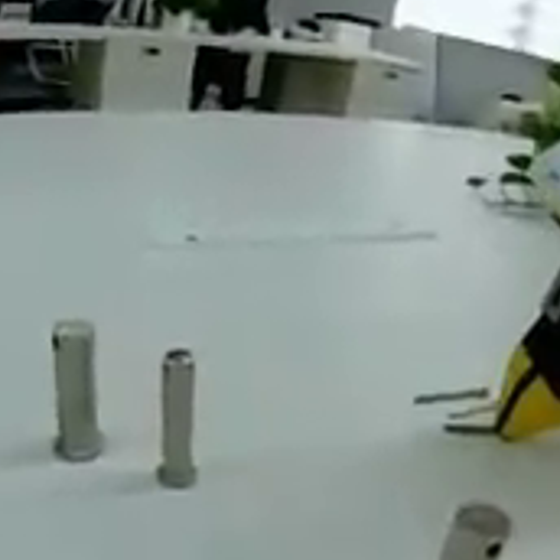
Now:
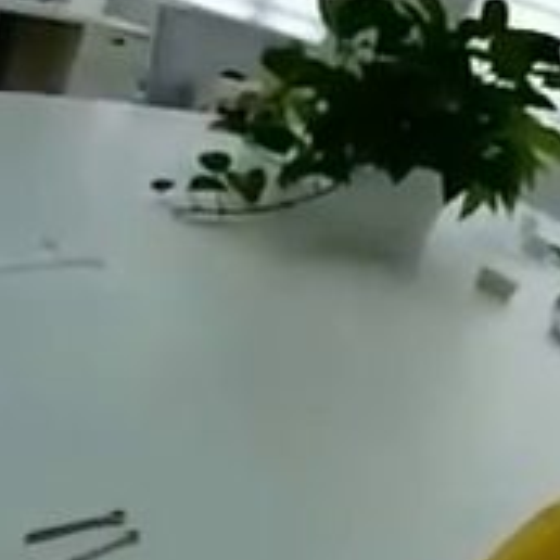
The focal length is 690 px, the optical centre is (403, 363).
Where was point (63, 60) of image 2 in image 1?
[339, 95]
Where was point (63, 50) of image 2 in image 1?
[338, 86]
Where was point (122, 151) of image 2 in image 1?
[429, 155]
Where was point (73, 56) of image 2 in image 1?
[348, 91]
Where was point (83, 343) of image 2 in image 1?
[435, 289]
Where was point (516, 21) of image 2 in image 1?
out of view
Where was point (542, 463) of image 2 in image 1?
out of view
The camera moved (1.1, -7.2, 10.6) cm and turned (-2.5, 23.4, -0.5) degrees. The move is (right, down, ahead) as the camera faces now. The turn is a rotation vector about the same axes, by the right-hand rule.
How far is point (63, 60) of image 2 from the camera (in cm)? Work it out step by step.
In image 1: (339, 95)
Lens distortion: too large to triangulate
Estimated depth ≈ 263.1 cm
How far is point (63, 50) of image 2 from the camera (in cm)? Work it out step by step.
In image 1: (338, 86)
Lens distortion: too large to triangulate
Estimated depth ≈ 263.0 cm
